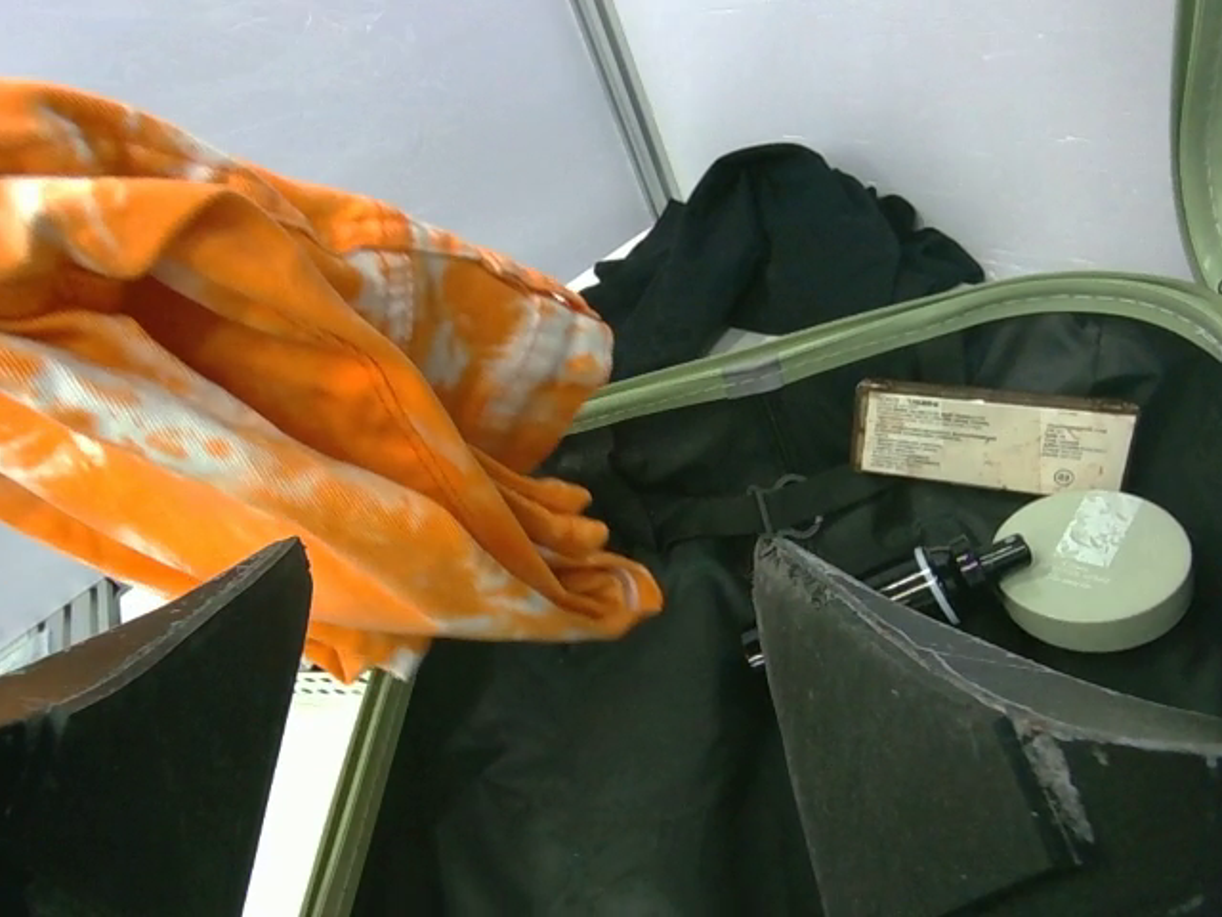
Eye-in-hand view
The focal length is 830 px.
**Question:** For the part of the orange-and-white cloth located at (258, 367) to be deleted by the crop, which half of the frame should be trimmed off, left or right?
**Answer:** left

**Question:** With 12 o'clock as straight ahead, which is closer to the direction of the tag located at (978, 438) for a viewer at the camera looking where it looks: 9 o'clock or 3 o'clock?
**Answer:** 3 o'clock

